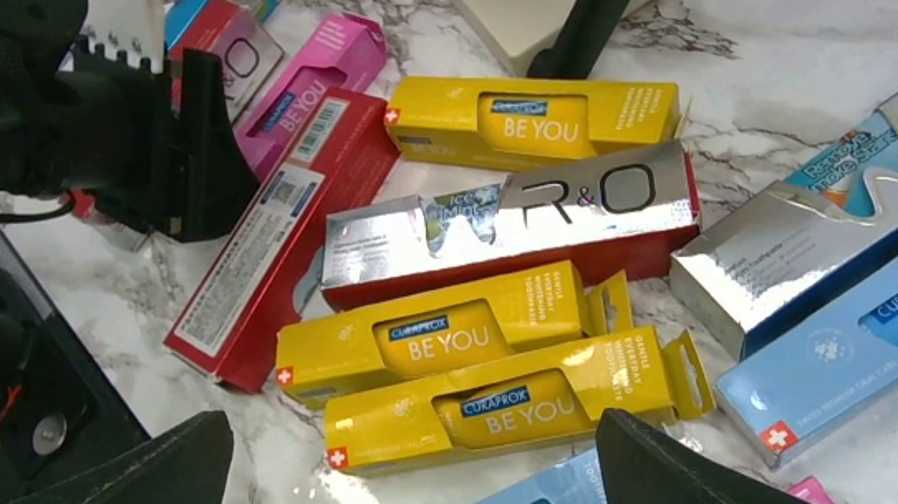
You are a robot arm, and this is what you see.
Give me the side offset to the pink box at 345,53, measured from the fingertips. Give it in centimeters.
5.1 left
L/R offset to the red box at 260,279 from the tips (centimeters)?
9.0 left
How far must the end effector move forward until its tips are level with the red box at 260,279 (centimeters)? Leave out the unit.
17.7
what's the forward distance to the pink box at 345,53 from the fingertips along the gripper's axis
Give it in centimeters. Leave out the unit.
33.3
